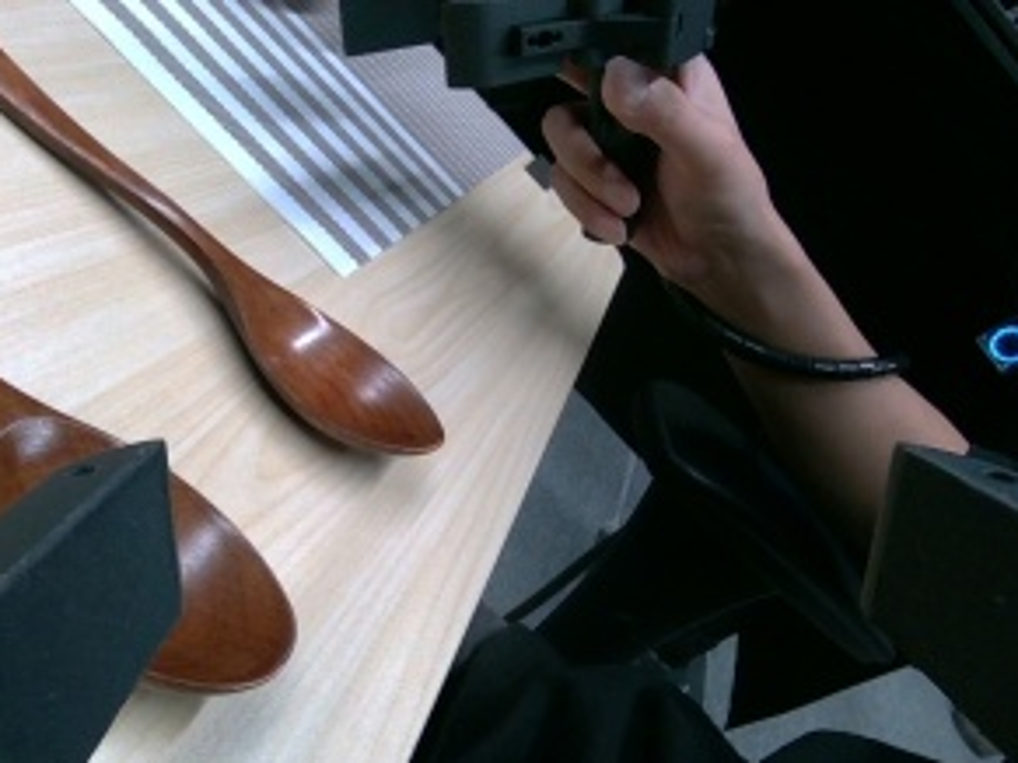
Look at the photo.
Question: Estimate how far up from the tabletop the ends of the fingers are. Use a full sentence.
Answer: The tool tip's height over the tabletop is 79 mm.

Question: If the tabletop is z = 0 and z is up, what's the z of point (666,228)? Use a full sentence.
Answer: Relative to the tabletop, the height of point (666,228) is 69 mm.

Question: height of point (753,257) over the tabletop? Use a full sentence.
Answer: Point (753,257) is 87 mm above the tabletop.

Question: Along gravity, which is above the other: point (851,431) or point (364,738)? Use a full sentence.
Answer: Of point (851,431) and point (364,738), point (851,431) is higher.

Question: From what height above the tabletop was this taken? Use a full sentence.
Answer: The lens's height over the tabletop is 135 mm.

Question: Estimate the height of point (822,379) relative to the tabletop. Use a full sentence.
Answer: Point (822,379) is 72 mm above the tabletop.

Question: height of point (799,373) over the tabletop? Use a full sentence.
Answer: Measured up from the tabletop, point (799,373) is at 66 mm.

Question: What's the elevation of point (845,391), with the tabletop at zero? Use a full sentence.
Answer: Relative to the tabletop, the height of point (845,391) is 75 mm.

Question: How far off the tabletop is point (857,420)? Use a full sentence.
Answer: Measured up from the tabletop, point (857,420) is at 71 mm.

